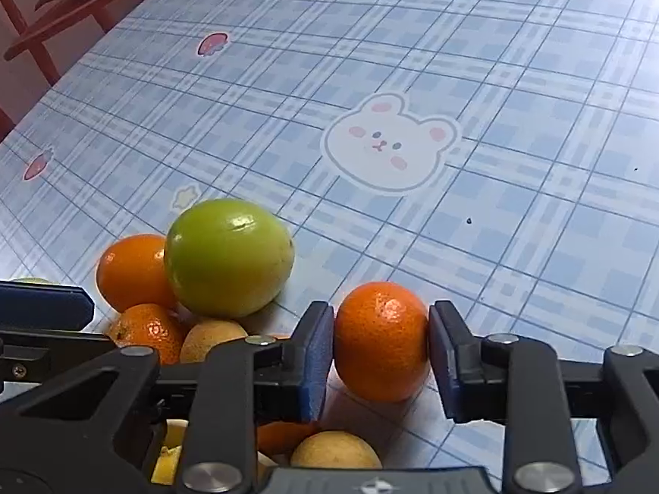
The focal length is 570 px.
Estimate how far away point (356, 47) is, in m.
0.32
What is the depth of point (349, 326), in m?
0.14
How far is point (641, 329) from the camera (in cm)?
16.5
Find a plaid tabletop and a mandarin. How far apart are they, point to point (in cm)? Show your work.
Plaid tabletop: at (645, 160), depth ≈ 20.7 cm
Mandarin: at (381, 341), depth ≈ 13.6 cm
Gap in the image plane ≈ 11.5 cm
Depth gap = 20.7 − 13.6 = 7.1 cm
Total distance = √(gap in the image plane² + depth gap²) = √(11.5² + 7.1²) = 13.5 cm
